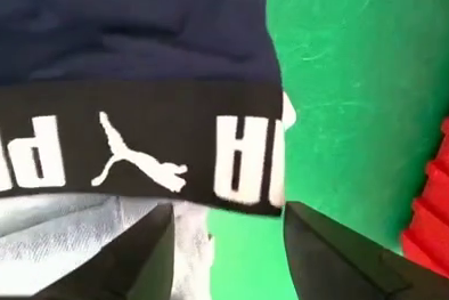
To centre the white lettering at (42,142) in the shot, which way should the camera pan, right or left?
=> left
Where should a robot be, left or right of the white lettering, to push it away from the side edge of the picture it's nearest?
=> left
